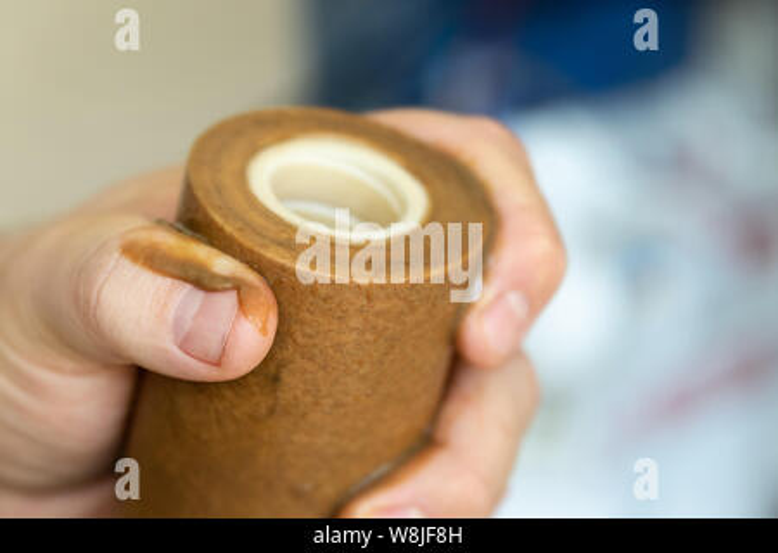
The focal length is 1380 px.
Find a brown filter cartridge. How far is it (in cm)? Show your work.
Location: (325, 322)
Endpoints: (239, 515), (381, 125)
Span in the image = sqrt((381 - 239)^2 + (515 - 125)^2) = 415 px
True span ≈ 8.3 cm
Depth = focal length * true span / span in the image = 1380 * 8.3 / 415 = 27.6 cm
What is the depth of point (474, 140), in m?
0.34
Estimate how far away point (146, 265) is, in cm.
26.9
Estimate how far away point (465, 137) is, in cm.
33.7
